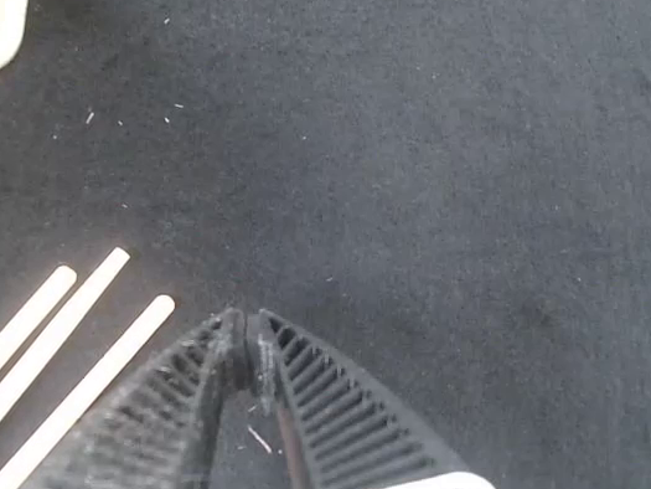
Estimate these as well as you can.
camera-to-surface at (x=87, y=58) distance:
0.166 m.
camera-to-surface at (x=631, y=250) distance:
0.191 m.
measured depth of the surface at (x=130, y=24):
0.172 m.
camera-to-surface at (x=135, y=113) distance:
0.166 m.
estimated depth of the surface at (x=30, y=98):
0.160 m.
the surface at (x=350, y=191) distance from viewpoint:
0.174 m.
